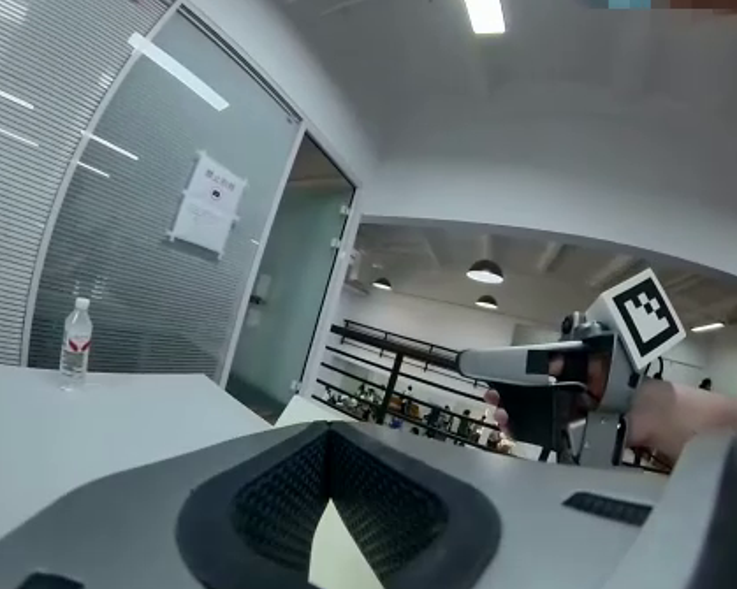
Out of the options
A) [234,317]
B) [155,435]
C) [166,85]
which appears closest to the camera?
[155,435]

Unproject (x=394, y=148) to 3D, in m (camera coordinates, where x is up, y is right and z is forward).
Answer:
(1.548, 0.309, 2.635)

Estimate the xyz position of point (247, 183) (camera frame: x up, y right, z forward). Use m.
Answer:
(0.655, -0.695, 1.378)

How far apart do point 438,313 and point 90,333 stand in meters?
5.974

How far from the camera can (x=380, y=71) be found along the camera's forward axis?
7.080 ft

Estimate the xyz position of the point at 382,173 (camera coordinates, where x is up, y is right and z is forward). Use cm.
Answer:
(125.7, 16.5, 262.9)

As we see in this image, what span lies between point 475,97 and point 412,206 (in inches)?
52.95

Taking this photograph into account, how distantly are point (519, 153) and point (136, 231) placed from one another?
2868 mm

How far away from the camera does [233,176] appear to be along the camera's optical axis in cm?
128.1

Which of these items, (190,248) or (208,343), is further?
(208,343)

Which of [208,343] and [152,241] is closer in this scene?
[152,241]

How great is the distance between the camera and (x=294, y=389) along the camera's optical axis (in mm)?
2289

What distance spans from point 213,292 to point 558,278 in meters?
6.026

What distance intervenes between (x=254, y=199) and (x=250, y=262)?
38.9cm

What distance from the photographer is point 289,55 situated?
1406 millimetres

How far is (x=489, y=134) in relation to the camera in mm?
2260

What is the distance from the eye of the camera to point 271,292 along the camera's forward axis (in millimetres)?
1952

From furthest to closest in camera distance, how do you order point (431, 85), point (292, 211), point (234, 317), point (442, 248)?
point (442, 248) > point (431, 85) > point (292, 211) > point (234, 317)

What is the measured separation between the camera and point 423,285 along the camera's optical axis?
5.759 m

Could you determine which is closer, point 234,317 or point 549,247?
point 234,317

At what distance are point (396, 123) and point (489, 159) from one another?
3.727 ft

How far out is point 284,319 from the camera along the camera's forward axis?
211.3 cm

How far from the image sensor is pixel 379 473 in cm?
7.5
